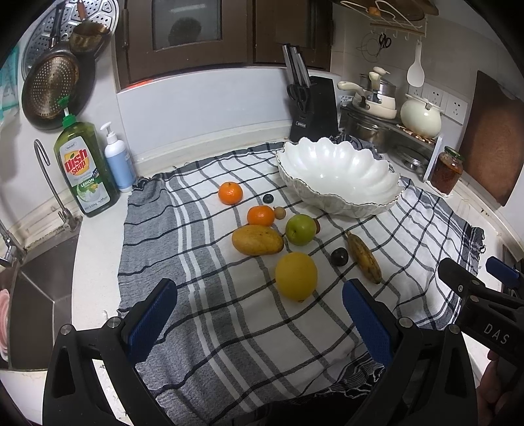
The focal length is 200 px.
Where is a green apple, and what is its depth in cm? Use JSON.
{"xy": [300, 229], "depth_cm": 29.6}
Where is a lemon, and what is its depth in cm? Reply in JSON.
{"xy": [296, 275], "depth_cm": 23.2}
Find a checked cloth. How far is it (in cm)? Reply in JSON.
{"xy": [229, 328], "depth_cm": 22.4}
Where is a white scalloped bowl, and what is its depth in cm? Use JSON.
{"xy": [337, 174], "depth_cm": 47.4}
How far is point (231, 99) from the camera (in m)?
0.499
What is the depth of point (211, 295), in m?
0.256
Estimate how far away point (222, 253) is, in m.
0.307
